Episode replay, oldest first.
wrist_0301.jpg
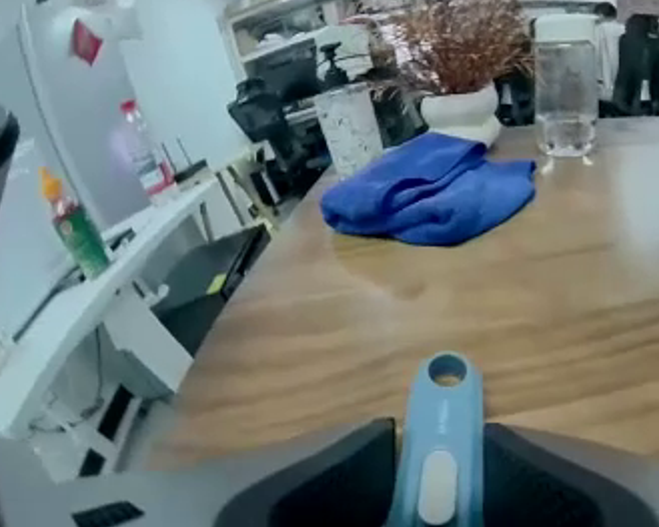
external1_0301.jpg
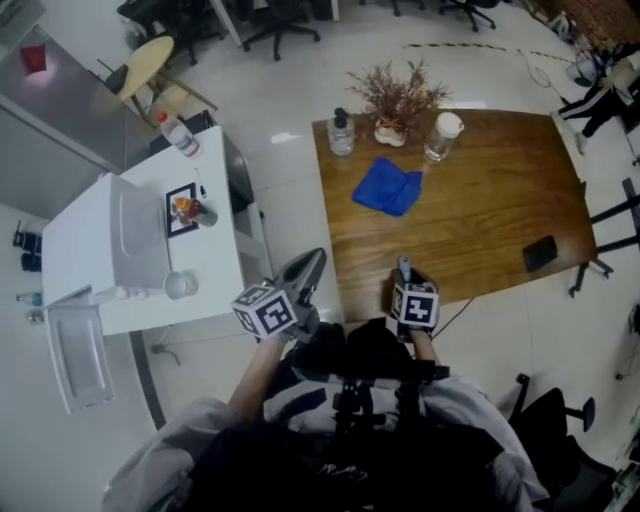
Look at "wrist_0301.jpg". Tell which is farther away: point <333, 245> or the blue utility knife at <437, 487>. point <333, 245>
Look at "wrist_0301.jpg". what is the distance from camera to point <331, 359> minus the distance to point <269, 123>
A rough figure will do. -2.24 m
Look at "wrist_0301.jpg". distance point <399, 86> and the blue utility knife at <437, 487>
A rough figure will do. 0.41 m
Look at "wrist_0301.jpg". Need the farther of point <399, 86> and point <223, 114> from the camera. point <223, 114>
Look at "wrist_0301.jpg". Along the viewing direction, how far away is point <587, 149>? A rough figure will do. 0.25 m
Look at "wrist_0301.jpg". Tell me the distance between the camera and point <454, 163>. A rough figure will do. 0.23 m
